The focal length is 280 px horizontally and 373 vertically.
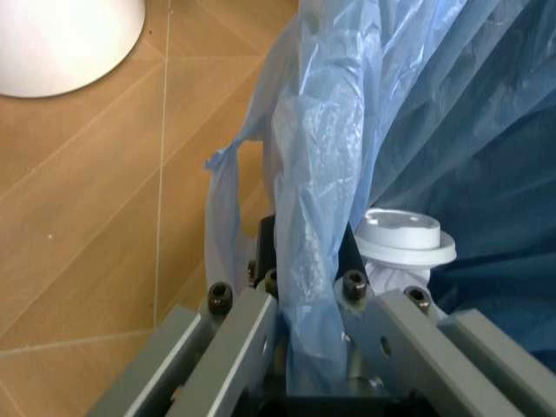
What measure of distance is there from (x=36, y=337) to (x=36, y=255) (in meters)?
0.091

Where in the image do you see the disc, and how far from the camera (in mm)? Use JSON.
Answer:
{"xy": [404, 240], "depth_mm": 209}

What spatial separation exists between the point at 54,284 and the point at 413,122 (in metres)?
0.475

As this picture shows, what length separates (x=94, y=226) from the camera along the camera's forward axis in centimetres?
43.4

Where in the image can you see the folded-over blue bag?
(322, 200)

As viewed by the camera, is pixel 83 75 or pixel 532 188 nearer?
pixel 532 188

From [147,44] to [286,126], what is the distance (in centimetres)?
60.1

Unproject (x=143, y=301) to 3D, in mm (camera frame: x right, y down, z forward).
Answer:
(-188, 98, 404)

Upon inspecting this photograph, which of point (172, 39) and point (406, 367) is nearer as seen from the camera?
point (406, 367)

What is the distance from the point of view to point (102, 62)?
512 millimetres

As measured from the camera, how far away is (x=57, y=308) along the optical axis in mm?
389

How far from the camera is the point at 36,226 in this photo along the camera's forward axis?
16.74 inches

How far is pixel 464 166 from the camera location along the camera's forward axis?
206 millimetres

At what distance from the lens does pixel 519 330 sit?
0.632ft

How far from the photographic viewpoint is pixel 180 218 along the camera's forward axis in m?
0.453

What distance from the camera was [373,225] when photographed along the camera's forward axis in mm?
217

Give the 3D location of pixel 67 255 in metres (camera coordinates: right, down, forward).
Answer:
(-0.306, 0.051, 0.415)

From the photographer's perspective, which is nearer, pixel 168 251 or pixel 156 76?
pixel 168 251

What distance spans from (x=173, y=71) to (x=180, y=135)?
0.120m
